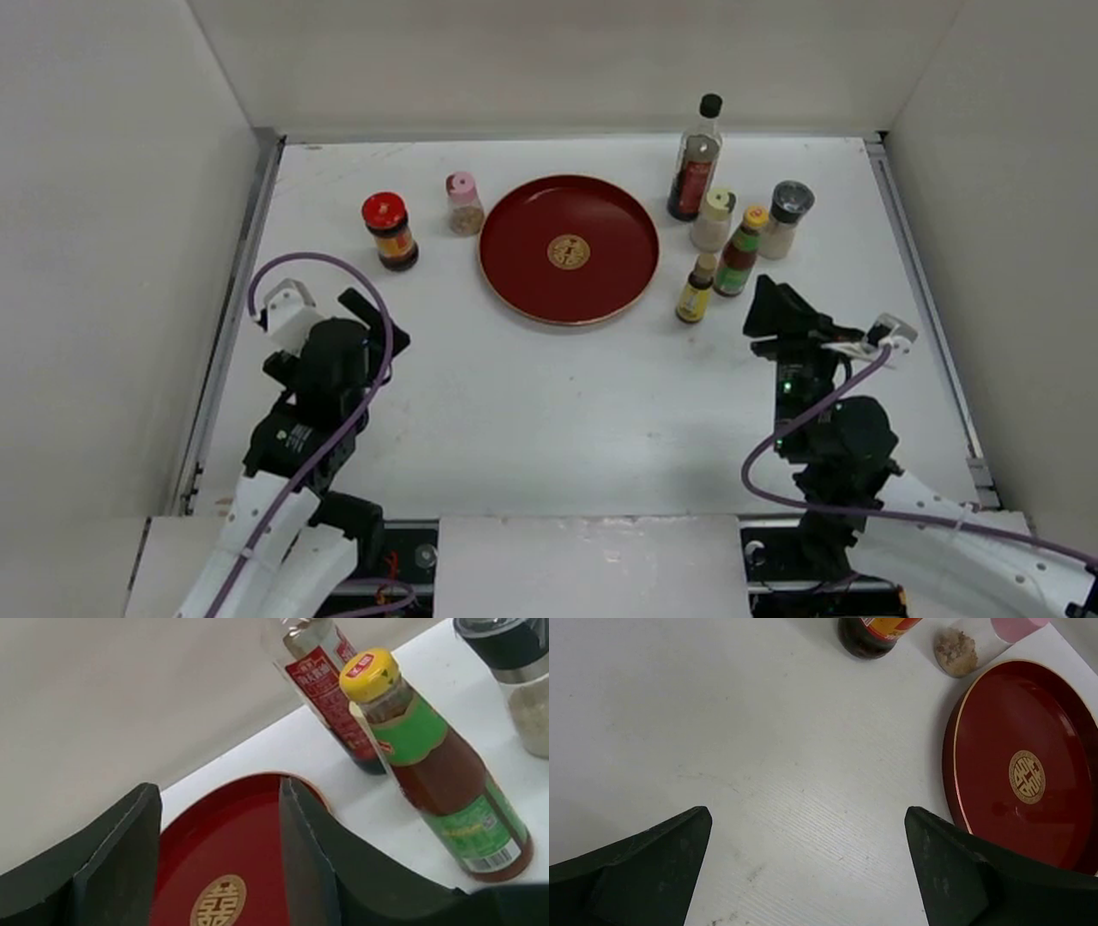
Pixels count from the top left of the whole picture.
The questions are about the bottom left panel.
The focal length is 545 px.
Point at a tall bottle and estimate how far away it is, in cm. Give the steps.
Pixel: (297, 650)
Endpoints: (288, 677), (340, 632)
Size in the image = √((340 - 288)² + (677 - 632)²) = 69 px
Actual size ≈ 5.7 cm
Distance = focal length · actual size / size in the image = 545 · 5.7 / 69 = 45.0 cm
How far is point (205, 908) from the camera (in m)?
0.544
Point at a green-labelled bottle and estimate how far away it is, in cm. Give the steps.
Pixel: (433, 765)
Endpoints: (401, 790), (466, 742)
Size in the image = √((466 - 401)² + (790 - 742)²) = 81 px
Actual size ≈ 4.8 cm
Distance = focal length · actual size / size in the image = 545 · 4.8 / 81 = 32.3 cm
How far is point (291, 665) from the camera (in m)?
0.455
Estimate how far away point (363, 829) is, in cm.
48.7
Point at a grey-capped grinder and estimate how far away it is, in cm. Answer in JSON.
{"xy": [531, 669], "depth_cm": 36.5}
